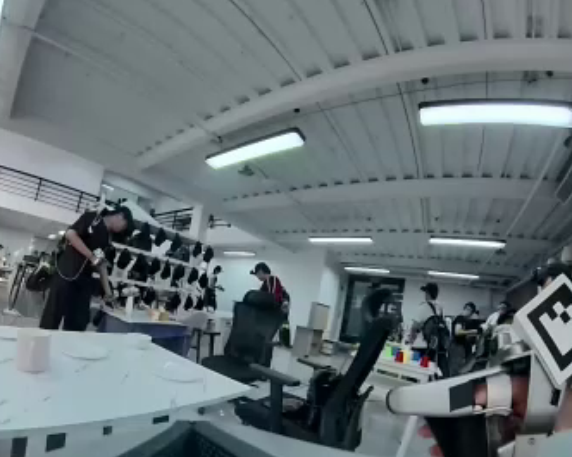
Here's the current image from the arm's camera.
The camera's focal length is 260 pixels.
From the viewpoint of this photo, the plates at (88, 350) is 58.0 cm away.
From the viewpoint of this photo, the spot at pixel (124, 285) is 270.3 cm away.
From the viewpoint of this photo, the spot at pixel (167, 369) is 64.7 cm away.
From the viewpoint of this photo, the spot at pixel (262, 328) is 240.0 cm away.
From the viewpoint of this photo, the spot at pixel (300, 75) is 229.8 cm away.
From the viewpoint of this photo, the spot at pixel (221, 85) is 241.1 cm away.
